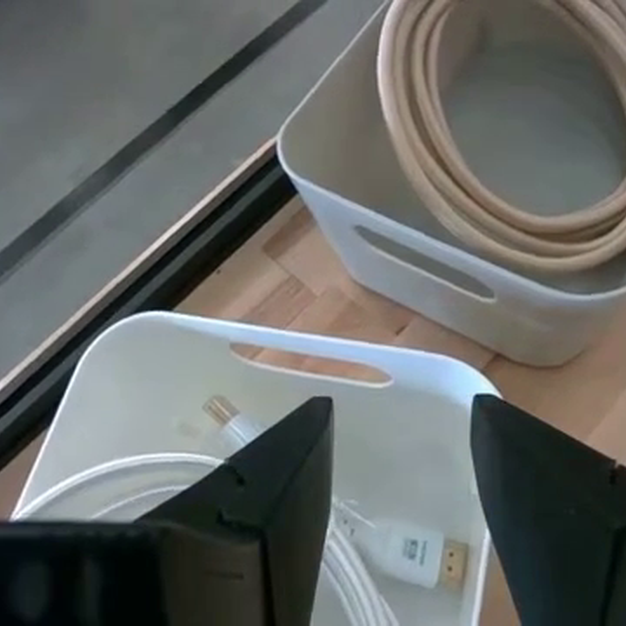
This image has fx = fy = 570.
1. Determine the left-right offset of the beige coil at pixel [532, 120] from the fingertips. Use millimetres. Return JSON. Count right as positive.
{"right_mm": 88}
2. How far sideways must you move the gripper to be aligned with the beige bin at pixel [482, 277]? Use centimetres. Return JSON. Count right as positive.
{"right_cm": 3.5}
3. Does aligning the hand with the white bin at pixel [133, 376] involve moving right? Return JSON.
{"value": false}
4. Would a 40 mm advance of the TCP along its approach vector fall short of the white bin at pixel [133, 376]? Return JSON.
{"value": true}
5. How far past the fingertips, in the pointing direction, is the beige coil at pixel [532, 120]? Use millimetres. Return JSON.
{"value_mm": 217}
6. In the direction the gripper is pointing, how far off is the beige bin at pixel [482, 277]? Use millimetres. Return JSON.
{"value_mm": 85}
